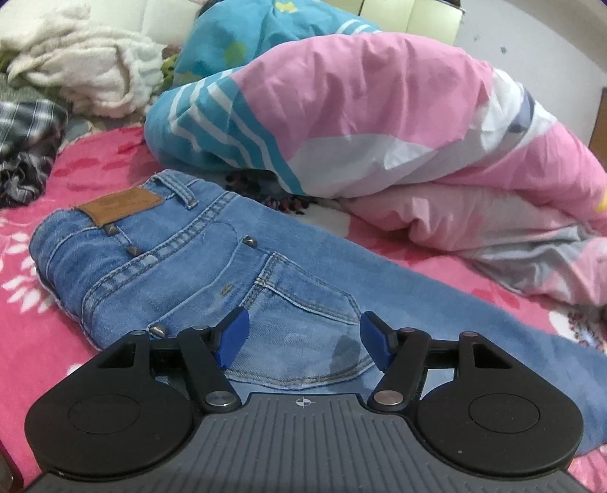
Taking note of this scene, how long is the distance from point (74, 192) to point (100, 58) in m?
0.273

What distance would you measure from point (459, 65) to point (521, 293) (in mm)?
324

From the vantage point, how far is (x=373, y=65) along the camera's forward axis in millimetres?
224

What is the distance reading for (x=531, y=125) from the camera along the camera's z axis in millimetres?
233

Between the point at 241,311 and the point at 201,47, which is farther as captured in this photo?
the point at 201,47

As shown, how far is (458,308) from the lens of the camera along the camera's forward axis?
0.238 meters

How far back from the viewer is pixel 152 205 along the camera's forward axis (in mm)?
189

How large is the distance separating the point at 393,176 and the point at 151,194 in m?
0.229

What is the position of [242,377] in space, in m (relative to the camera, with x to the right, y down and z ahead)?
(-0.029, 0.061, 0.128)

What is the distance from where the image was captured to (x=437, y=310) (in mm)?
230

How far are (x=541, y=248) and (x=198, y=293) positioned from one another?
1.445 feet

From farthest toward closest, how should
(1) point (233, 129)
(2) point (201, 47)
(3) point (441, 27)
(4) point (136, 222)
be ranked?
(3) point (441, 27), (2) point (201, 47), (1) point (233, 129), (4) point (136, 222)

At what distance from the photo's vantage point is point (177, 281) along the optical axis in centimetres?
15.8

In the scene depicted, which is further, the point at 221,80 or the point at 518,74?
the point at 518,74

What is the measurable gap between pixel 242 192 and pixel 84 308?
261 millimetres

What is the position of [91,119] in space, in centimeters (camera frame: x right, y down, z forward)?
(-38.0, -23.6, 36.9)

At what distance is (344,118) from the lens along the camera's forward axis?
25.1 cm

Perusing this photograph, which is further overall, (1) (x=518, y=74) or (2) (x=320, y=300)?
(1) (x=518, y=74)

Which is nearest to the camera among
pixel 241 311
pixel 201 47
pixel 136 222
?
pixel 241 311

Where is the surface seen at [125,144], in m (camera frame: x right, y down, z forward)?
(-0.289, -0.174, 0.378)

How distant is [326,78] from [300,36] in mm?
227

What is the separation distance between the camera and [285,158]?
0.276 metres

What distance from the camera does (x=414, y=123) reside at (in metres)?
0.245
